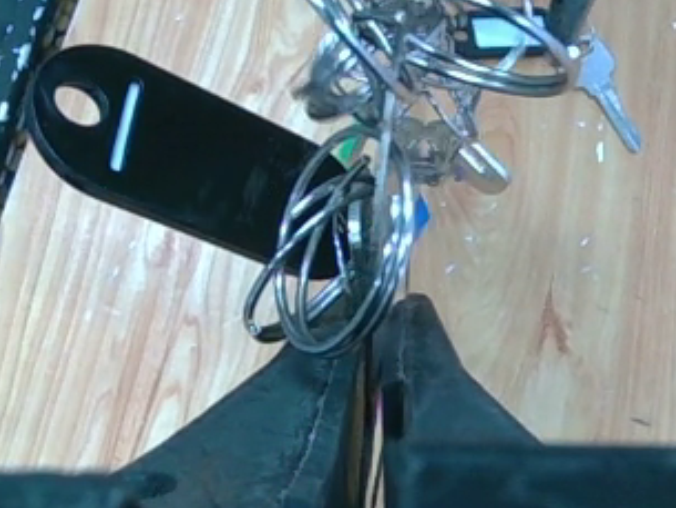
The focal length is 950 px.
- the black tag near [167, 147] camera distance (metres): 0.12
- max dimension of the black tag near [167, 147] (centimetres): 3
